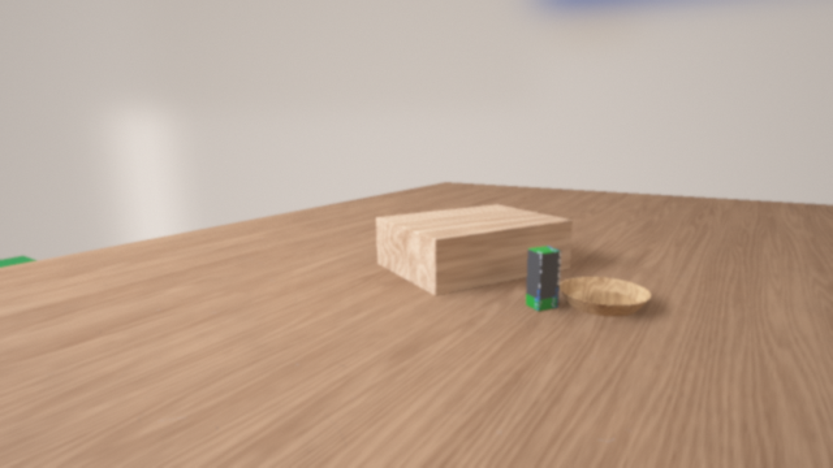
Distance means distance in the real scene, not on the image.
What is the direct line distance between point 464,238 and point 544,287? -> 0.099m
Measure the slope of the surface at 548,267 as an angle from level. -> 90 deg
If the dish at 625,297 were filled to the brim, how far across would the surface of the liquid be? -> 0.081m
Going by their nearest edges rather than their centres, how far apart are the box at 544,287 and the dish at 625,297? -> 0.005m
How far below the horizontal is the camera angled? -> 12 deg
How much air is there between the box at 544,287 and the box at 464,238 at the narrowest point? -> 0.068m
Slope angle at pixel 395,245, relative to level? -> 90 deg
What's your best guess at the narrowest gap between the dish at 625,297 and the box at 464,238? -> 0.063m
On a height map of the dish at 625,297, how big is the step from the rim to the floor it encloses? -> 0.011m
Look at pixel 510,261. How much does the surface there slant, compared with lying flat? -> 90 deg
